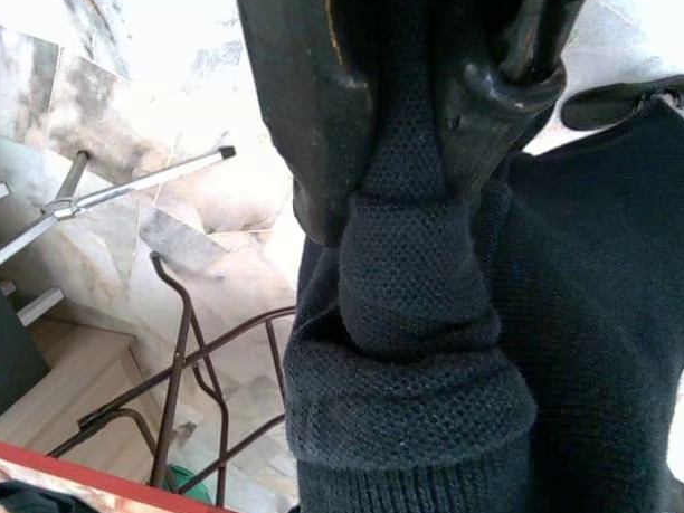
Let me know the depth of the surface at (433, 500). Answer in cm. 6.2 cm
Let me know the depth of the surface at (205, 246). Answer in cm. 114.5 cm
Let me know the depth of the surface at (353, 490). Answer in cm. 6.6 cm
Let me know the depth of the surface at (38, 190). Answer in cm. 125.7 cm
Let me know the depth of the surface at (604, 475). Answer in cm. 7.4 cm
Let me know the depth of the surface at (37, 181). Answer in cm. 123.9 cm
